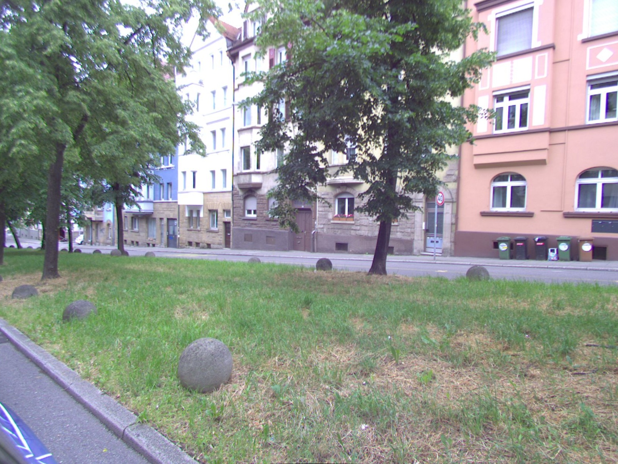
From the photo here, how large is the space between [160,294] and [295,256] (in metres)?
15.3

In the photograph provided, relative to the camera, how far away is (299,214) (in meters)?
9.78

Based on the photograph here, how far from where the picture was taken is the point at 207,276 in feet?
34.5

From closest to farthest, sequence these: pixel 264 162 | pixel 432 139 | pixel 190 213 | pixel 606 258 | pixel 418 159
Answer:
pixel 432 139, pixel 418 159, pixel 606 258, pixel 264 162, pixel 190 213

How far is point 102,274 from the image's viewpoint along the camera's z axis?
1139 cm

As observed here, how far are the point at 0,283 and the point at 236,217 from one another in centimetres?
1893

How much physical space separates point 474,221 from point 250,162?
16.3 metres

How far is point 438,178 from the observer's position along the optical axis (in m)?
7.22

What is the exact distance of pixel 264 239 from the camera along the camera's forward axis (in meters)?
27.4

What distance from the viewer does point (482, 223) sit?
17.1 meters

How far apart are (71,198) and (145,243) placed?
18.2 meters

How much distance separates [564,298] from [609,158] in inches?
470

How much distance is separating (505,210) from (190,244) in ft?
88.3

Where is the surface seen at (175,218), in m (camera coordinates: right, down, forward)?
(-12.62, -1.24, 36.70)

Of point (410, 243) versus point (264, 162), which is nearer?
point (410, 243)

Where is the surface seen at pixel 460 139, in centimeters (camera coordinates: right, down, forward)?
(292, -173, 733)

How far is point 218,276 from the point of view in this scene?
32.7 feet

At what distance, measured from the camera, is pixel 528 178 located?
1576 centimetres

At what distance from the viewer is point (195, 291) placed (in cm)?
767

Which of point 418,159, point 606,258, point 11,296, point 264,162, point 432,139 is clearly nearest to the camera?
point 432,139

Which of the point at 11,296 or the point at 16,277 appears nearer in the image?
the point at 11,296

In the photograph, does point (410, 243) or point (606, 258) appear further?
point (410, 243)

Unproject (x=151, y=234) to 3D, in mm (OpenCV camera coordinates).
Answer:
(-16560, 227, 40967)
